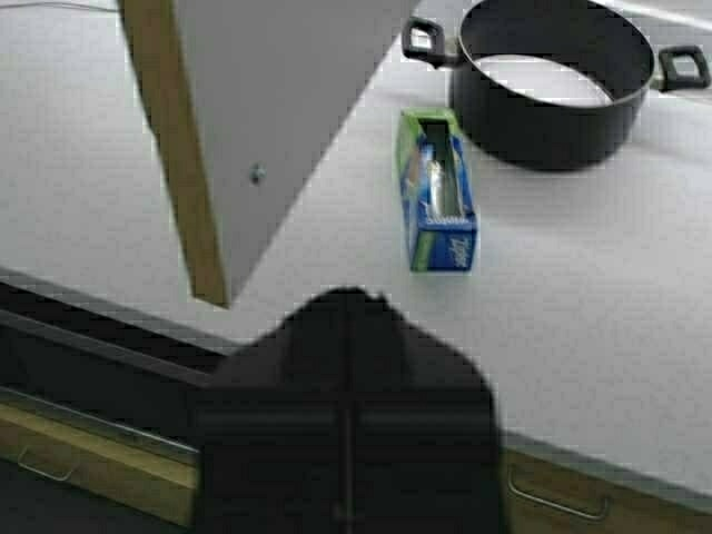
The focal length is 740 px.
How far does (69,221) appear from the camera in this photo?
73.4cm

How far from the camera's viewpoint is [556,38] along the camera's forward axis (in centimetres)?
86.5

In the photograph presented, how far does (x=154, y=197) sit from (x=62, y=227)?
0.09 m

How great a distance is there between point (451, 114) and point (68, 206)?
40.0 centimetres

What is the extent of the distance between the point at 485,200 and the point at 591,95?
224mm

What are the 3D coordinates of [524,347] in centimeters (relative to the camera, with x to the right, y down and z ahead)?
(14.8, 5.2, 66.1)

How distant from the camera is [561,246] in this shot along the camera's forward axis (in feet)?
2.42

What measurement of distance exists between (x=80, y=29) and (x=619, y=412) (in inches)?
30.43

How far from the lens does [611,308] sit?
2.273ft

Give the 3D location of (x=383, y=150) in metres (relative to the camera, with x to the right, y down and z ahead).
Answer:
(0.027, -0.150, 0.805)

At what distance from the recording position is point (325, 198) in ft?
2.49

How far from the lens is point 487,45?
87.8cm

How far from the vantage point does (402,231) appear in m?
0.73

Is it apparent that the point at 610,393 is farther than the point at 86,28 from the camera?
No

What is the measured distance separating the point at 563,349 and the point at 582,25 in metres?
0.40

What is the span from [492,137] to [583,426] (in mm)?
331

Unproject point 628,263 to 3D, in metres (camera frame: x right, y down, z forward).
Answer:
(0.265, -0.025, 0.729)

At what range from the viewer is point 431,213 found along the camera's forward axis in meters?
0.69

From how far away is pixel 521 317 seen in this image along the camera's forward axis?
0.68 metres
